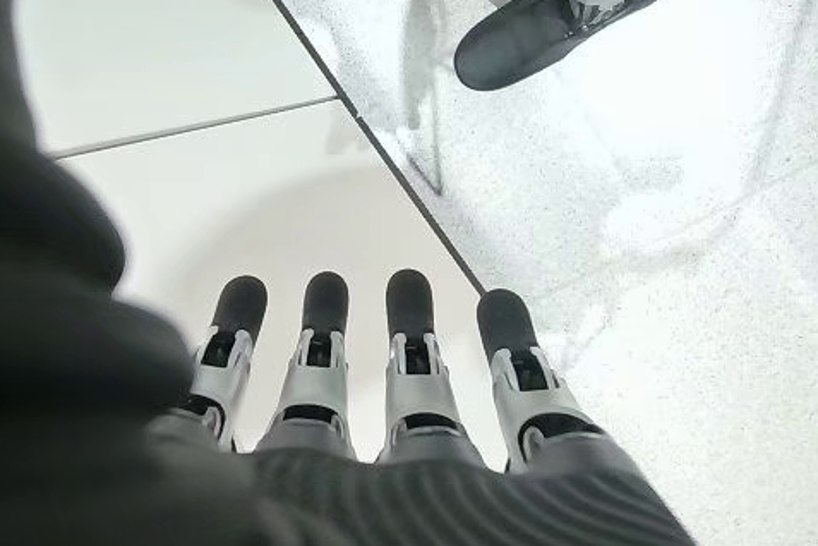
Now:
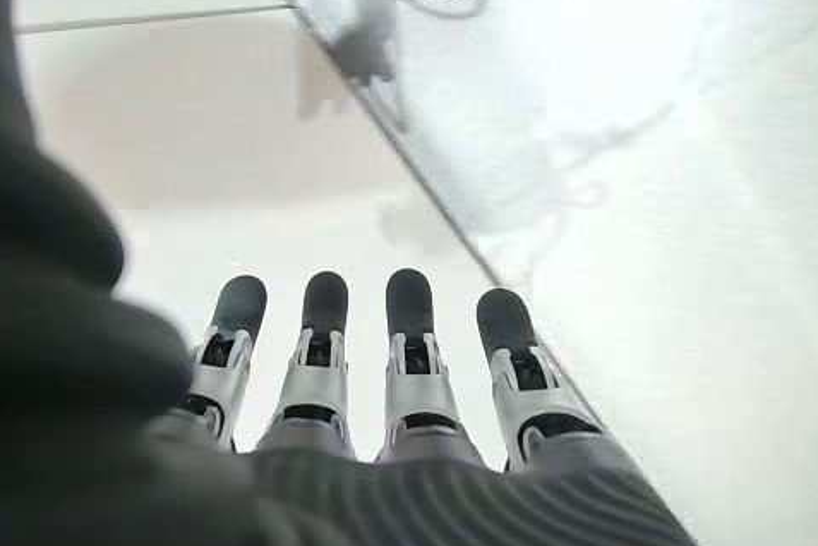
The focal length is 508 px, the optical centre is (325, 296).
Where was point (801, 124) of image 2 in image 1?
out of view
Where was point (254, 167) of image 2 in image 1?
[304, 264]
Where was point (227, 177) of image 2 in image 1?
[278, 277]
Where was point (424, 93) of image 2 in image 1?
[465, 179]
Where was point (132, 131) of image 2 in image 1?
[189, 235]
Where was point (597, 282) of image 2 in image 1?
[645, 376]
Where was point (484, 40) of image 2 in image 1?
[528, 131]
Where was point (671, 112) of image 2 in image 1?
[722, 208]
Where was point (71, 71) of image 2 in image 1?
[134, 177]
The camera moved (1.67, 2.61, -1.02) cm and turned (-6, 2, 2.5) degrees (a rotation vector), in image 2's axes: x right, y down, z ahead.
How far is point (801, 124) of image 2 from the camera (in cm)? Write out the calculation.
In image 1: out of view, so can't triangulate
Depth ≈ 42.3 cm
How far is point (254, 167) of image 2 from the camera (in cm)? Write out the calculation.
In image 1: (304, 264)
Lens distortion: small
With the camera's turn undone = (304, 264) rotated by (6, -2, -2.5) degrees = (283, 211)
Shift in y = 211 - 167 = 44 px
Pixels from centre = 211 - 296 = -85 px
Depth = (focal length × move down - pixels from centre × move ahead) / shift = (508 × 2.61 - (-85) × (-1.02)) / 44 = (1325.88 - 86.7) / 44 = 1239.18 / 44 = 28.2 cm
